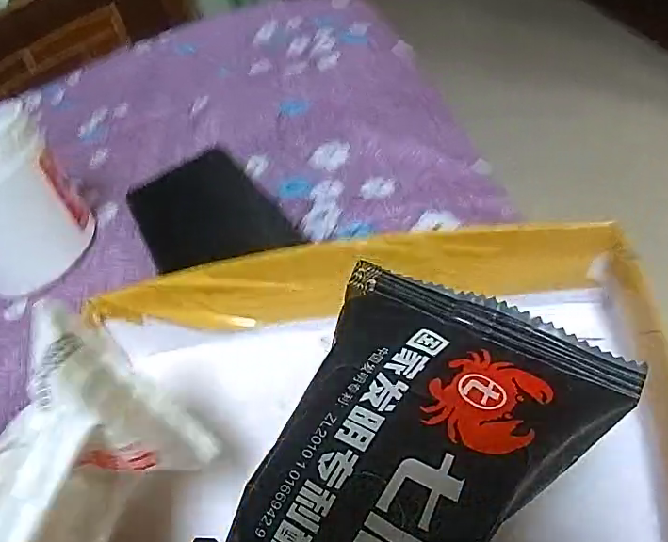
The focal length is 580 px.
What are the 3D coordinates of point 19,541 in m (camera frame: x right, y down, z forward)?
(-0.078, 0.062, 0.115)

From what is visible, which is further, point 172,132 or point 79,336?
point 172,132

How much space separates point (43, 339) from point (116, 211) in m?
0.257

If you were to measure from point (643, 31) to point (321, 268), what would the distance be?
8.456 ft

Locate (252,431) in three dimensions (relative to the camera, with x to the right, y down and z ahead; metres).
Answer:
(-0.033, 0.063, 0.222)

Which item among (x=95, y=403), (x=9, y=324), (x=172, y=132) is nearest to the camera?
(x=95, y=403)

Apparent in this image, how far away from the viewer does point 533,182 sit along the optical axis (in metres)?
1.517

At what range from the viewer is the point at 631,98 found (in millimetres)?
1780

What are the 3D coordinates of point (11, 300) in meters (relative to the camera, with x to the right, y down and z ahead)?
(-0.214, 0.010, 0.347)

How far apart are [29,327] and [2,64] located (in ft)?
3.418

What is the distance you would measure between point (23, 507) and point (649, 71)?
2358 millimetres

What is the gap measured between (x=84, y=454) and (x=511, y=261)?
0.165 meters

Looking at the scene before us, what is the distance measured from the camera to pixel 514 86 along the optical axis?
1.929 meters

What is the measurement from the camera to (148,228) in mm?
354

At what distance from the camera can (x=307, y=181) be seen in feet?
1.136

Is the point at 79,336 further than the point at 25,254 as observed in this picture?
No

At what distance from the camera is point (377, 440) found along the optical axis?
108 millimetres

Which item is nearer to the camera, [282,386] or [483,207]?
[282,386]

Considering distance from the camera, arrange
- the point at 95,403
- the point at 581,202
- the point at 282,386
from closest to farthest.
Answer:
the point at 95,403 → the point at 282,386 → the point at 581,202

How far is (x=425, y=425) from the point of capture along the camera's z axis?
10.9 cm

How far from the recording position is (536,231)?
210mm

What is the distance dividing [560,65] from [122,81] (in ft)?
6.140

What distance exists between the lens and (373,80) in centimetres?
43.5
